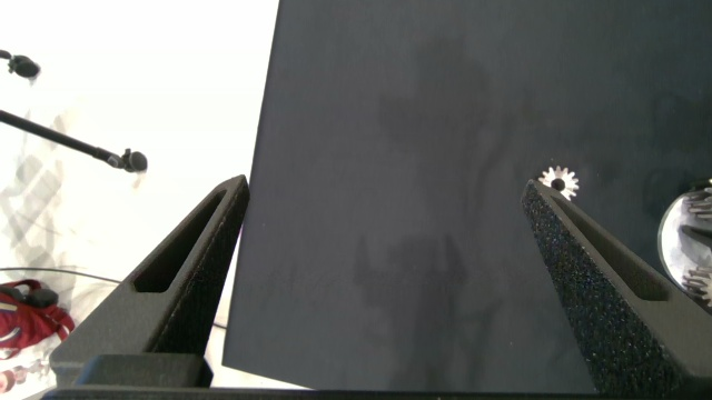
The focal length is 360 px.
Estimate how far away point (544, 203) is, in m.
0.111
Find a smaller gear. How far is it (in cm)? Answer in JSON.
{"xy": [560, 179], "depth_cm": 40.2}
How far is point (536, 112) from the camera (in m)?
0.432
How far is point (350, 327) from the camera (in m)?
0.455
